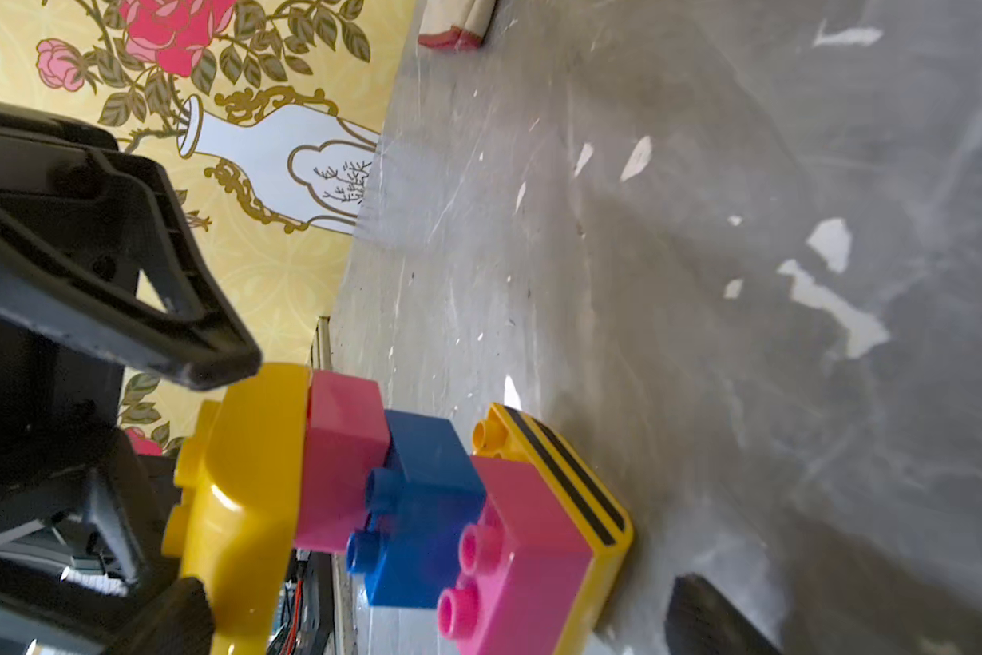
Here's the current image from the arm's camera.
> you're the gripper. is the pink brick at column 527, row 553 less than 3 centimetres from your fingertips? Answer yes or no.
yes
